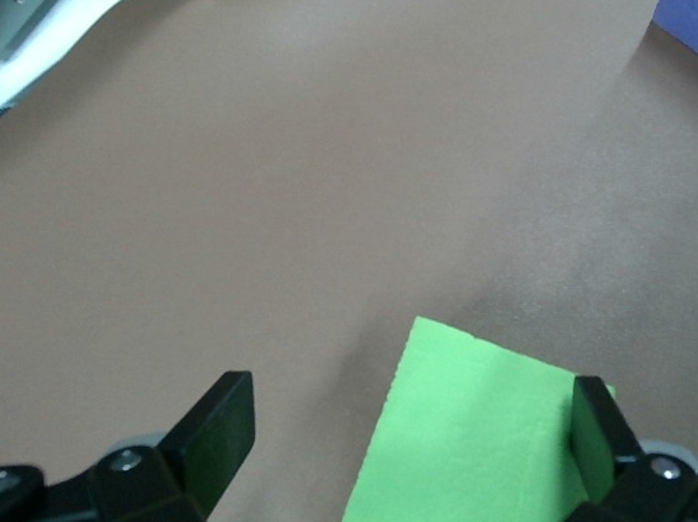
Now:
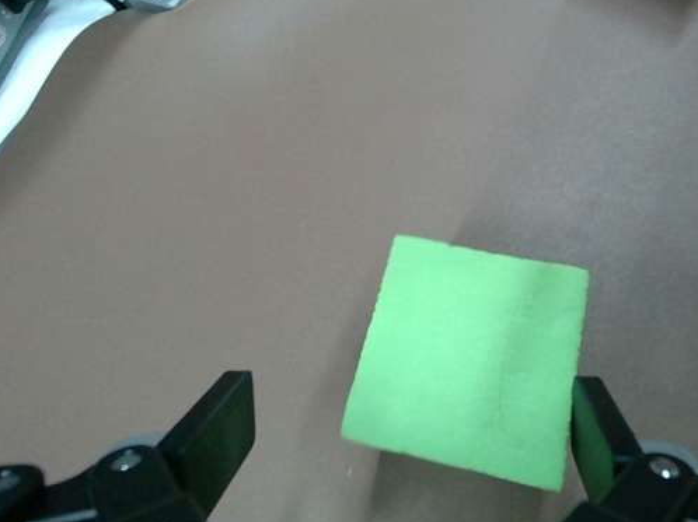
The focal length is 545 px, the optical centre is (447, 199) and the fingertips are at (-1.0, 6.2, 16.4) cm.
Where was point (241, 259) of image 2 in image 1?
[244, 270]
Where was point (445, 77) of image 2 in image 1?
[483, 127]
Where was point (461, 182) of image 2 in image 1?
[480, 243]
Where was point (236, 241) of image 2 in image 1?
[242, 250]
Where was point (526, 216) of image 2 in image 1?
[537, 294]
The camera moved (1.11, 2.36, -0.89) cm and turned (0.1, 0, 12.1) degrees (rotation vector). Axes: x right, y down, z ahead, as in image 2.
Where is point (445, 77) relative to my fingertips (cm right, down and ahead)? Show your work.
In image 1: (483, 127)
Lens distortion: small
Without the rotation = (483, 127) rotated by (-0.1, 0, -12.1) degrees = (467, 122)
Parallax in y = 122 - 77 = 45 px
Pixels from centre = 122 - 199 = -77 px
Depth = (focal length * move down - pixels from centre * move ahead) / parallax = (545 * 2.36 - (-77) * (-0.89)) / 45 = (1286.2 - 68.53) / 45 = 1217.67 / 45 = 27.1 cm
Right of the camera = (x - centre x) * depth / focal length = (445 - 447) * 27.1 / 545 = -0.1 cm
Down from the camera = (y - centre y) * depth / focal length = (77 - 199) * 27.1 / 545 = -6.1 cm
Offset = (right, down, depth) - fingertips = (-0.1, -6.1, 27.1) - (-1.0, 6.2, 16.4) = (0.9, -12.3, 10.7) cm
Between the fingers? no
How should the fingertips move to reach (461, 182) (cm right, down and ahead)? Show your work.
In image 1: (480, 243)
Lens distortion: small
Without the rotation = (480, 243) rotated by (-0.1, 0, -12.1) degrees = (489, 236)
Parallax in y = 236 - 182 = 54 px
Pixels from centre = 236 - 199 = 37 px
Depth = (focal length * move down - pixels from centre * move ahead) / parallax = (545 * 2.36 - 37 * (-0.89)) / 54 = (1286.2 - (-32.93)) / 54 = 1319.13 / 54 = 24.4 cm
Right of the camera = (x - centre x) * depth / focal length = (461 - 447) * 24.4 / 545 = 0.6 cm
Down from the camera = (y - centre y) * depth / focal length = (182 - 199) * 24.4 / 545 = -0.8 cm
Offset = (right, down, depth) - fingertips = (0.6, -0.8, 24.4) - (-1.0, 6.2, 16.4) = (1.6, -7.0, 8.0) cm
Between the fingers? no
